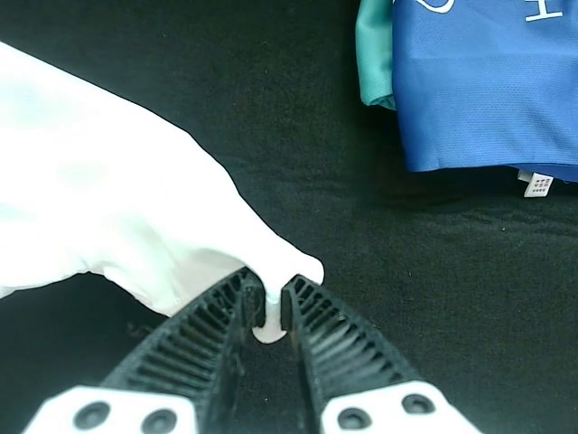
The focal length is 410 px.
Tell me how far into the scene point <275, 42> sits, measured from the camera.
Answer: 261 millimeters.
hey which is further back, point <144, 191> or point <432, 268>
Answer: Point <432, 268>.
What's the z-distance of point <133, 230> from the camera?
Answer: 160 millimeters.
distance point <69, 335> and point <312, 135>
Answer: 177 millimeters.
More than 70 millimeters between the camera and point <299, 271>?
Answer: Yes.
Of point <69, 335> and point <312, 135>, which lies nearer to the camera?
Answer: Point <69, 335>.
